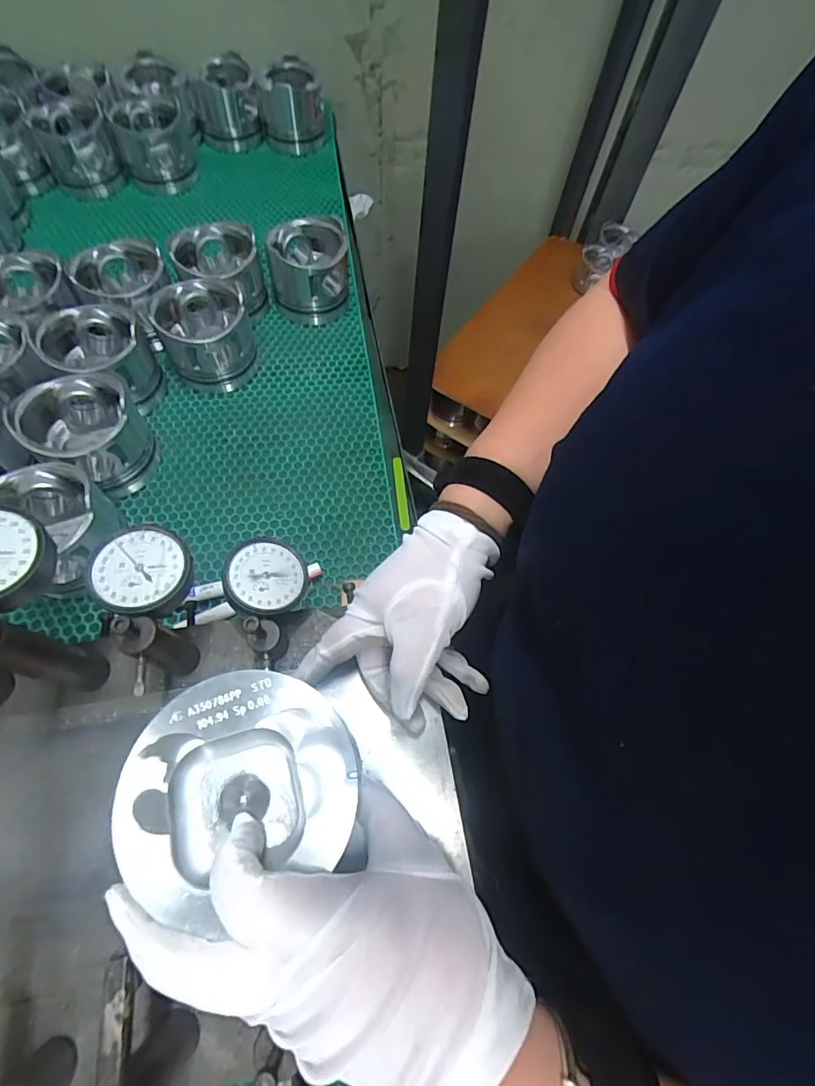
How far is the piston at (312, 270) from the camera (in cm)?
64.8
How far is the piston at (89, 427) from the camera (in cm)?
49.7
